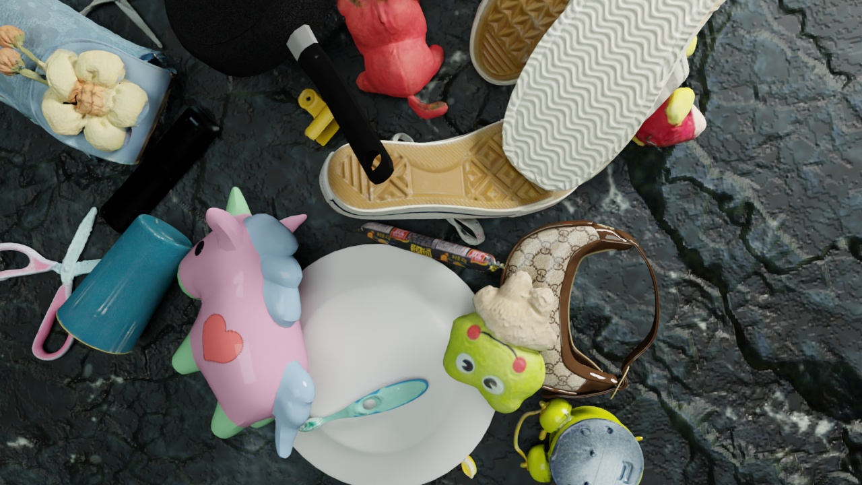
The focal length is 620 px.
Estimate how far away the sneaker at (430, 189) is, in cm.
55.8
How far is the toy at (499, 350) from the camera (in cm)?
52.5
